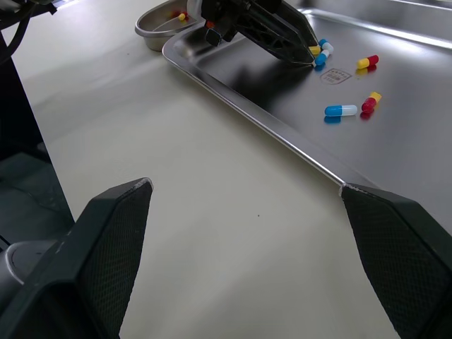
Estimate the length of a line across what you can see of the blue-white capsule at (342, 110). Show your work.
Physical span ≈ 2.2 cm
Edge pixels: (325, 110), (357, 110)
Span in the image = 357 - 325 = 32 px
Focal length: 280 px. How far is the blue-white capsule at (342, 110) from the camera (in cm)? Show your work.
Distance = focal length · physical span / span in the image = 280 · 2.2 / 32 = 19.2 cm
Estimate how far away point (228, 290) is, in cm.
13.3
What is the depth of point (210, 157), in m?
0.198
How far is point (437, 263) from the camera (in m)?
0.058
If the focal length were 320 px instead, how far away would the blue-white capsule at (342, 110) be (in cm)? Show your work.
Distance = focal length · physical span / span in the image = 320 · 2.2 / 32 = 22.0 cm
